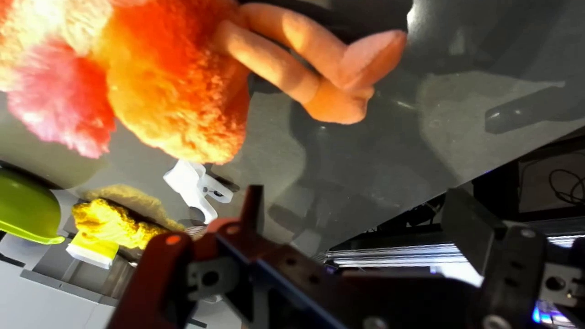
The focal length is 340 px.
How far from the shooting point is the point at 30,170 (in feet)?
1.79

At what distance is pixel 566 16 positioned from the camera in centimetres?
12.9

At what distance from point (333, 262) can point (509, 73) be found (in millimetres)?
596

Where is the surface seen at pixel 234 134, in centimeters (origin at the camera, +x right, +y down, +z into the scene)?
(-2.7, -1.4, 15.7)

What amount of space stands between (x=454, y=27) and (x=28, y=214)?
2.212ft

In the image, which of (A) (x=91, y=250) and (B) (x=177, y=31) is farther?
(A) (x=91, y=250)

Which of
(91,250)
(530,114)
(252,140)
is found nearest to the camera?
(530,114)

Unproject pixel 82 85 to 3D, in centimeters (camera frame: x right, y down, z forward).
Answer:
(-8.2, -3.1, 13.1)

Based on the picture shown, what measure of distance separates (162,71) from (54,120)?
0.163 ft

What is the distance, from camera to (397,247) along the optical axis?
1.884 ft

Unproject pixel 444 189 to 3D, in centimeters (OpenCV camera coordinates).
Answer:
(11.4, 1.9, 25.3)

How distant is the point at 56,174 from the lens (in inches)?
20.53

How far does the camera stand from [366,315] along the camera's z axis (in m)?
0.07

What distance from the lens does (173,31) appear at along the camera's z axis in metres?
0.12

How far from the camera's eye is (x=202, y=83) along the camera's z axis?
0.13 m

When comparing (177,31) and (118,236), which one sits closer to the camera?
(177,31)

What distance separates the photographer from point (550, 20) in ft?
0.43

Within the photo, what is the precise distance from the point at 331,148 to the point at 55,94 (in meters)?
0.17

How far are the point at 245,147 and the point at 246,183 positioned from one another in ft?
0.24

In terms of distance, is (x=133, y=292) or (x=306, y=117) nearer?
(x=133, y=292)

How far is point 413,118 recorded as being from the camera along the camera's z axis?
0.20 metres

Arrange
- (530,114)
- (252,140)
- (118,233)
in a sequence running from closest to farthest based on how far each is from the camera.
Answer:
(530,114) < (252,140) < (118,233)

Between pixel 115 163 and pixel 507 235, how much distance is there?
409 mm
